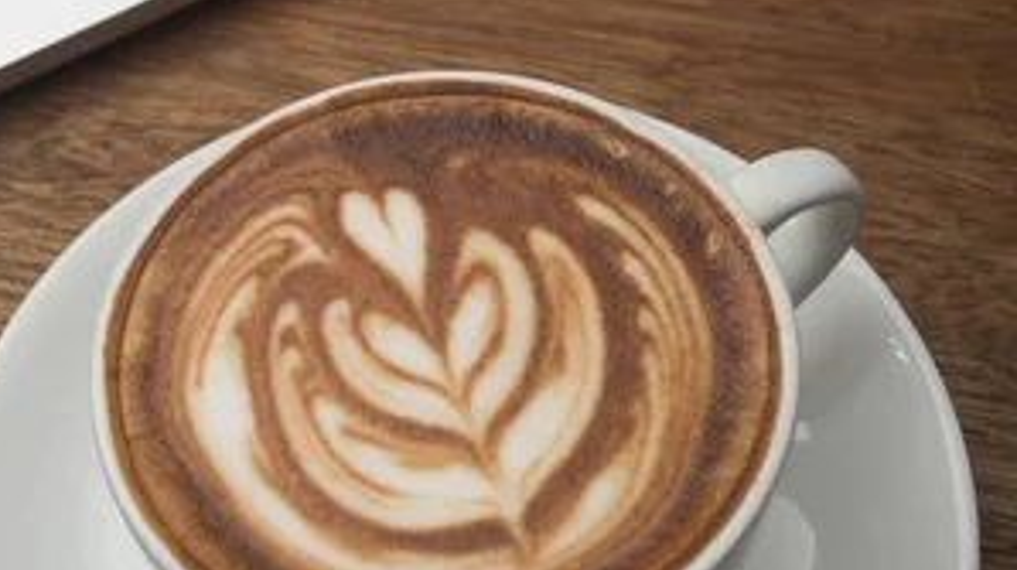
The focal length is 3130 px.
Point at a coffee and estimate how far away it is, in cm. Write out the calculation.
Position in the image: (438, 366)
Edges: (110, 401), (772, 339)
Span in the image = √((772 − 110)² + (401 − 339)²) = 665 px
True span ≈ 10.1 cm
Distance from the camera = focal length × true span / span in the image = 3130 × 10.1 / 665 = 47.5 cm
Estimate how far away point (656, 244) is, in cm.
48.6
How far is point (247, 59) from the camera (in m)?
0.589
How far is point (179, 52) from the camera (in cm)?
58.9
